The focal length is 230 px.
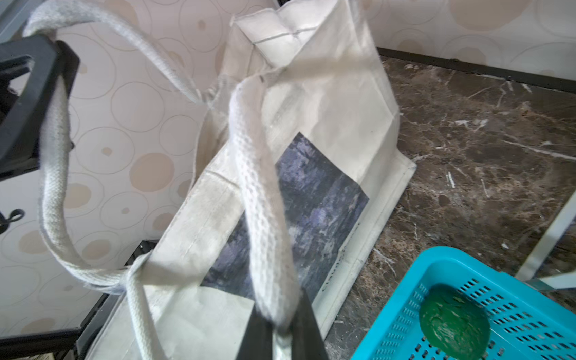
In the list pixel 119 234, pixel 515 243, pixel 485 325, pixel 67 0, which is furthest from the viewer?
pixel 119 234

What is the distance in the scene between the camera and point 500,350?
0.28 meters

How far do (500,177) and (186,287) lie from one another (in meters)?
0.44

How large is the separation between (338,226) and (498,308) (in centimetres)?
18.6

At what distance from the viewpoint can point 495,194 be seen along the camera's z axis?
342 millimetres

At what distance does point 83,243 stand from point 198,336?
1.711 ft

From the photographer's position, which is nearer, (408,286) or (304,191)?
(304,191)

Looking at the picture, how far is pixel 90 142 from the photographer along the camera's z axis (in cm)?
45.3

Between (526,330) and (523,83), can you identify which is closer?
(526,330)

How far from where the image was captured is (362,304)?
0.36 m

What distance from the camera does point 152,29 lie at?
0.44 metres

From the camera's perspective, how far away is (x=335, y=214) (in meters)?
0.28

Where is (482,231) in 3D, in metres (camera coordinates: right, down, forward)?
(0.277, 0.068, 0.333)

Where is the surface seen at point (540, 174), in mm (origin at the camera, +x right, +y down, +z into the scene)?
(354, -7, 327)

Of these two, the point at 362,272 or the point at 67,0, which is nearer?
the point at 67,0

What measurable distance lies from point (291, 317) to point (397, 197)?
356 millimetres

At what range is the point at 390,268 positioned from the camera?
0.36 m

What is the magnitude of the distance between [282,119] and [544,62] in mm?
472

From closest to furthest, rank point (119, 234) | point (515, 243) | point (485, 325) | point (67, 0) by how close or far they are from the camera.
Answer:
point (67, 0) < point (485, 325) < point (515, 243) < point (119, 234)

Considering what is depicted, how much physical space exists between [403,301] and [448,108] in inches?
12.98

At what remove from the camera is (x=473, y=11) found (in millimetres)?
373

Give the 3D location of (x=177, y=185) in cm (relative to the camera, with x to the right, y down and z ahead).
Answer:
(-31.4, 1.3, 63.8)

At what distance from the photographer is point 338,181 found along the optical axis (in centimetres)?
25.7
